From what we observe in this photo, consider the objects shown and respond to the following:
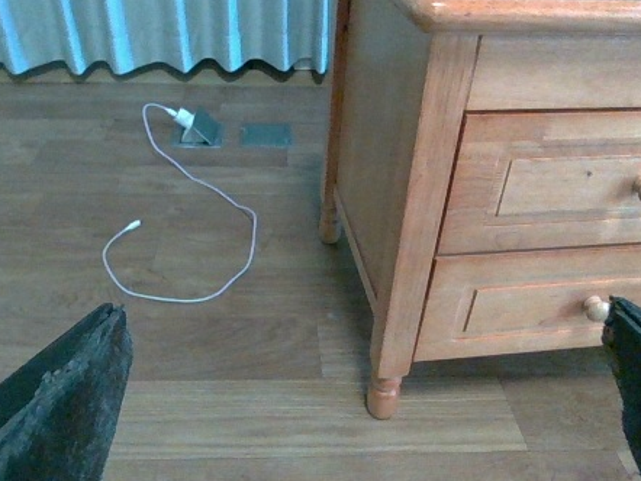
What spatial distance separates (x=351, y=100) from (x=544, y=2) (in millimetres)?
377

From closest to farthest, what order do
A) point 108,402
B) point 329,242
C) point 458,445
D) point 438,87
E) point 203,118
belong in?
point 108,402
point 438,87
point 458,445
point 329,242
point 203,118

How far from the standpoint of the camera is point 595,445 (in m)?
0.710

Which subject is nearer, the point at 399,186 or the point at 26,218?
the point at 399,186

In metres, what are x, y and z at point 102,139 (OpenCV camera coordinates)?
(-0.506, -0.234, 1.311)

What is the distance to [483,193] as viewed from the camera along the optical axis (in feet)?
1.685

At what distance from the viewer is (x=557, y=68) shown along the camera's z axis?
45.0 centimetres

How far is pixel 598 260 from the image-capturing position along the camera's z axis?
0.585 metres

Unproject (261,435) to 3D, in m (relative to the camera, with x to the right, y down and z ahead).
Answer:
(-0.071, 0.233, 0.703)

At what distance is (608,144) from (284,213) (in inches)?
26.37

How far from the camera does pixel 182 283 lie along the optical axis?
920 mm

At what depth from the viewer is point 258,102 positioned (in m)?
1.514

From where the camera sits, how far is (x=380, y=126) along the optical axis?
1.992 feet

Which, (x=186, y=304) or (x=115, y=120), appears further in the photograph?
(x=115, y=120)

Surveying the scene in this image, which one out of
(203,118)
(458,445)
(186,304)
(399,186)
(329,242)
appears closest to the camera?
(399,186)

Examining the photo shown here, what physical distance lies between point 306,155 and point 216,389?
65.7cm

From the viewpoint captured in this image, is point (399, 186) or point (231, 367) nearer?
point (399, 186)

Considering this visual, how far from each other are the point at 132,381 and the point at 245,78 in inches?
43.40

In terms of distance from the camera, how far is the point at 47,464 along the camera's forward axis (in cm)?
7.8

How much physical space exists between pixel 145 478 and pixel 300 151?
0.814 metres

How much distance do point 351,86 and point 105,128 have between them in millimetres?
824

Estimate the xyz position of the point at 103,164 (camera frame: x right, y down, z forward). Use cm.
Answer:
(-46.5, -16.3, 121.7)

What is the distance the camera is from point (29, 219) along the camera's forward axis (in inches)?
41.04
